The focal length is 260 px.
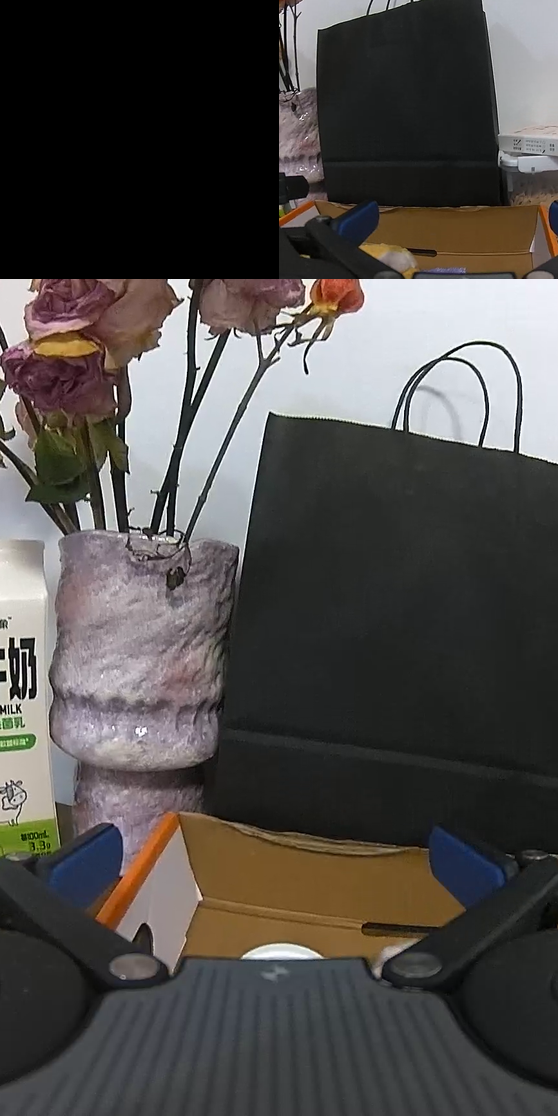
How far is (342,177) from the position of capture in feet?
1.192

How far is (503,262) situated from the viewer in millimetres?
277

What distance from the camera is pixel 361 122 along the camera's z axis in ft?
1.120

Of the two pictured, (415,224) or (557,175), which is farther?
(415,224)

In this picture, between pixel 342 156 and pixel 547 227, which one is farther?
pixel 342 156

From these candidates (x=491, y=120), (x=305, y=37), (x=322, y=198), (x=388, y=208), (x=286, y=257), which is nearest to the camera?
(x=286, y=257)

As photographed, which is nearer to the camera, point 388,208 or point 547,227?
point 547,227

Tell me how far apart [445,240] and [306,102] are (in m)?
0.283

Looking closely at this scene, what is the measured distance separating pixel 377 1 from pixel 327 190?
0.327 meters

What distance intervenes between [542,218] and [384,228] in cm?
20.5

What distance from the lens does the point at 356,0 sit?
1.420ft

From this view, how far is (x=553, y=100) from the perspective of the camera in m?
0.353

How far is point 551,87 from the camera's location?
13.81 inches

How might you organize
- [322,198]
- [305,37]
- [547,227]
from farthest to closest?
[305,37] → [322,198] → [547,227]

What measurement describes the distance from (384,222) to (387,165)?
0.260 ft

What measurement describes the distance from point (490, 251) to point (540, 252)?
0.079 metres

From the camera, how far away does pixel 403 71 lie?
1.007 ft

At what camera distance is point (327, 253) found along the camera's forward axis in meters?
0.073

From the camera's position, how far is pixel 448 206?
30.2 centimetres

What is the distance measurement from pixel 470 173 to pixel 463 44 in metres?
0.146

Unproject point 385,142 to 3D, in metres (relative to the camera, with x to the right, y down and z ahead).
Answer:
(-0.042, 0.004, 0.331)

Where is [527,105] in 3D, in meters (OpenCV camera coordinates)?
(0.164, -0.052, 0.369)

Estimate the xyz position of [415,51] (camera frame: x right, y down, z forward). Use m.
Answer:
(-0.006, -0.104, 0.296)
